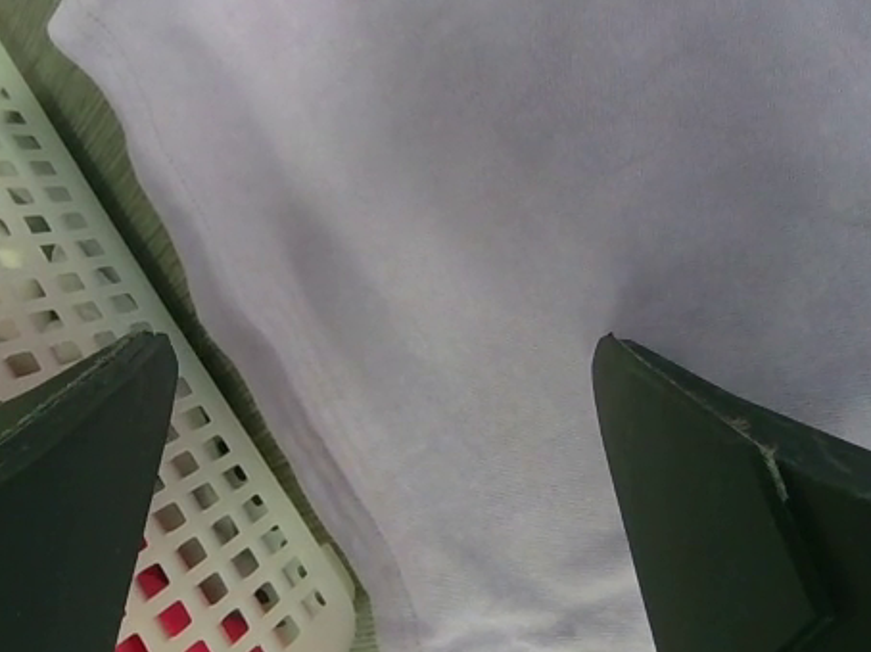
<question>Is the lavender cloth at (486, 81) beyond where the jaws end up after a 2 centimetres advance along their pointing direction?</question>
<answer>Yes.</answer>
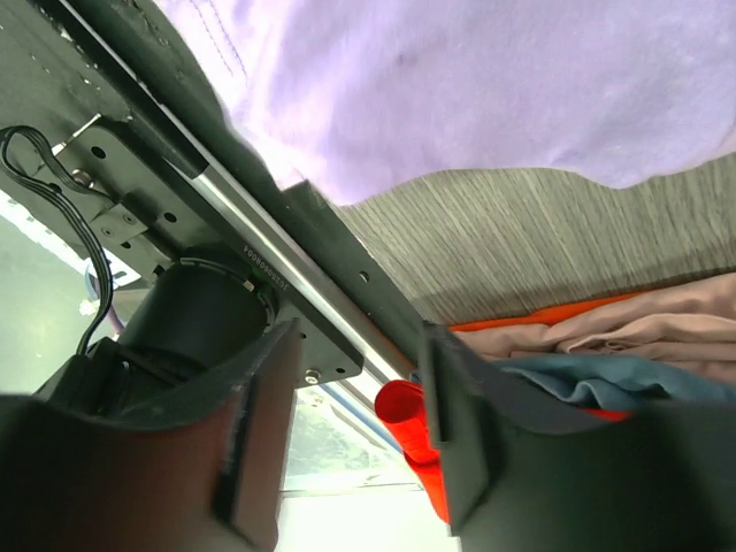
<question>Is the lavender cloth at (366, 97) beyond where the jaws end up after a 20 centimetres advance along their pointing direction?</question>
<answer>No.</answer>
